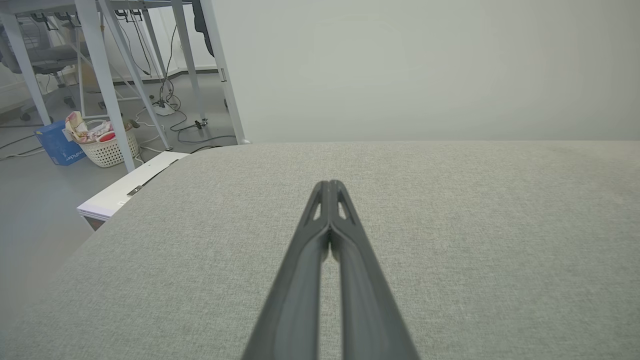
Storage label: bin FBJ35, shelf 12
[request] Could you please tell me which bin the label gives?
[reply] Bin FBJ35
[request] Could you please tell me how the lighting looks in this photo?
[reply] Bright and fairly even
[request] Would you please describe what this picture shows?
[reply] A closed dark grey gripper points out over a bare, light grey textured surface, with a pale wall behind it and table legs, cables, a basket and a blue box on the floor to the left.
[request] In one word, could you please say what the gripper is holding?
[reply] Nothing
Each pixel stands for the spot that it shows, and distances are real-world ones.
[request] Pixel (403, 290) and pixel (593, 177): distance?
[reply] 33.7cm.
